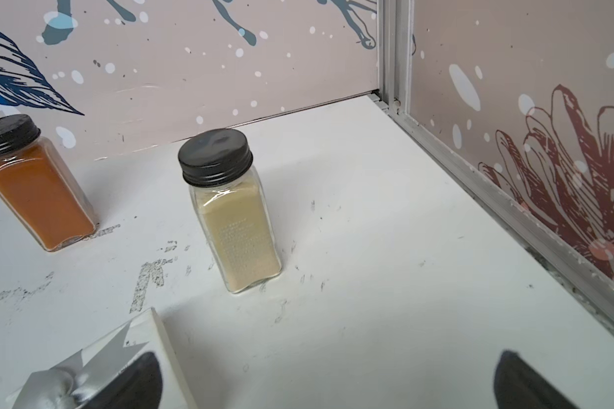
to get to the bow, which way does the gripper go and how far on each axis
I need it in cm. The fingertips need to go 13.4 cm left, 7.3 cm down and 4.0 cm forward.
